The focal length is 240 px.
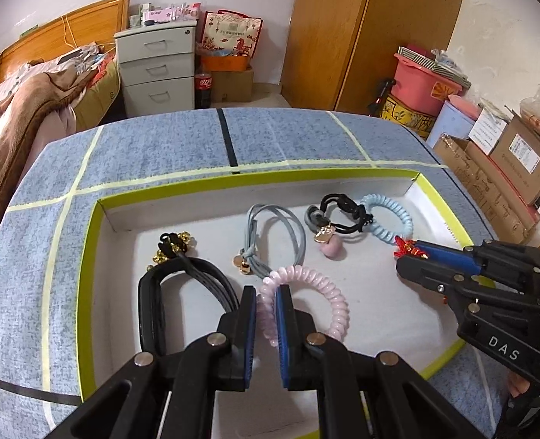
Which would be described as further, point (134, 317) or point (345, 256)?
point (345, 256)

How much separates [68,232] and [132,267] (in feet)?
0.237

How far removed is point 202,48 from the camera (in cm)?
109.8

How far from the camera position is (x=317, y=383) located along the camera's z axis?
0.064 metres

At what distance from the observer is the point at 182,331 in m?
0.113

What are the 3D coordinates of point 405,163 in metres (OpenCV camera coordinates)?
(0.176, -0.075, 0.269)

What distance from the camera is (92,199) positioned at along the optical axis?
159 millimetres

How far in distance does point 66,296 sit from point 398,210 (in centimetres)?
27.2

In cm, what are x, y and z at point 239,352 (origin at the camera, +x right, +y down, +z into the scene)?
(-1.0, 4.6, 7.3)

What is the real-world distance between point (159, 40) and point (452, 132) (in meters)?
1.316

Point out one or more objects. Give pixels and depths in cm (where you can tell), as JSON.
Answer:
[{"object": "pink coil bracelet", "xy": [329, 294]}, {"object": "blue-grey tabletop", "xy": [152, 147], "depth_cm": 21.0}, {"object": "tray", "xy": [90, 258], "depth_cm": 10.4}]

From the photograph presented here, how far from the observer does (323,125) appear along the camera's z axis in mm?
280

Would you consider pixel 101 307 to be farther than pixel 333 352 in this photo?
Yes

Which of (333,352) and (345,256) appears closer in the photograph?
(333,352)

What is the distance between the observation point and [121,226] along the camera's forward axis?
0.465ft

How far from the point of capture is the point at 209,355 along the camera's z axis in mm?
67

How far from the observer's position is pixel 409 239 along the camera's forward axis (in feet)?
0.577

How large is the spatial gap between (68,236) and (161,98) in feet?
3.870
